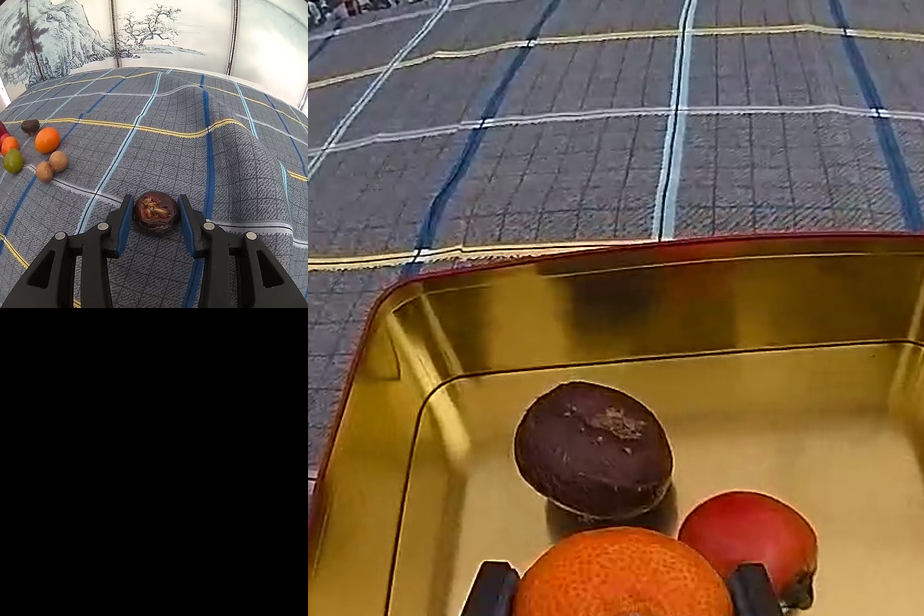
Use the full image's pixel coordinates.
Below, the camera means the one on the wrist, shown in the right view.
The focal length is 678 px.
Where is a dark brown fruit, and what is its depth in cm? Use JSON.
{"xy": [592, 450], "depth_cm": 16.7}
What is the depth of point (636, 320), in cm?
20.2
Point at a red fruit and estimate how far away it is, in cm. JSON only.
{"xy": [756, 543], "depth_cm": 14.8}
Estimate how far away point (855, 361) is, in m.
0.207
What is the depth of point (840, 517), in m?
0.178
